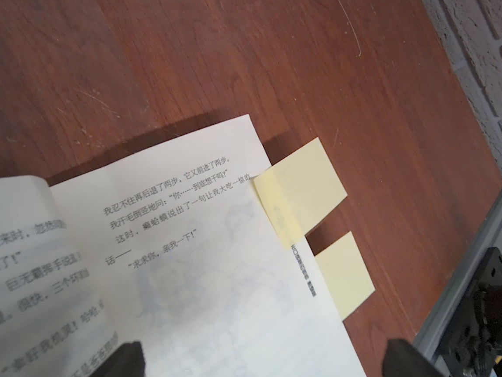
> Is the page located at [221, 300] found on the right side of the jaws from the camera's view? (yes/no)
No.
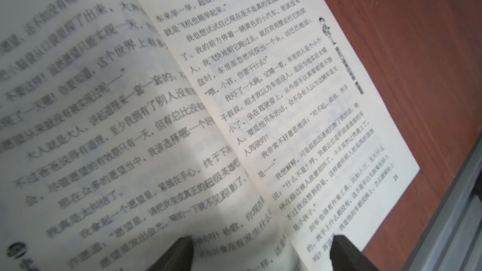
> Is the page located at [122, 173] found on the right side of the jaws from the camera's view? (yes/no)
No.
